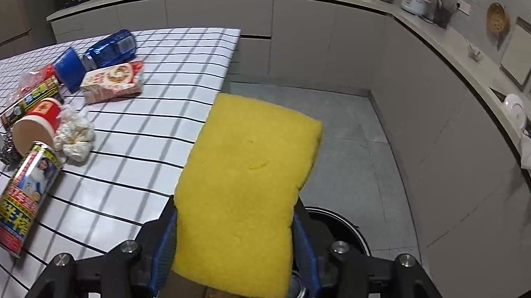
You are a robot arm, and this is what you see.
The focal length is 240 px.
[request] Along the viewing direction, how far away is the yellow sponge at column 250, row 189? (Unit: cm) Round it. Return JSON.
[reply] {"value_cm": 11}
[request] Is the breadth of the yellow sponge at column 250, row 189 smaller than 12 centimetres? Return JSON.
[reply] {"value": true}
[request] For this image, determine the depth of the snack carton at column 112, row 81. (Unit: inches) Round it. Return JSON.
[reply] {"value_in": 14}
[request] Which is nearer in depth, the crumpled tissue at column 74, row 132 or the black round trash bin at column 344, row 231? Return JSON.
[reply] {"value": "crumpled tissue"}
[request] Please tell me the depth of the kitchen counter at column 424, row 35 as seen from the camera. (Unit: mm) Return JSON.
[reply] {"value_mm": 899}
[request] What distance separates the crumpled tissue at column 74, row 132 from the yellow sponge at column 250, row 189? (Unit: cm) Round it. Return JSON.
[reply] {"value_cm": 25}
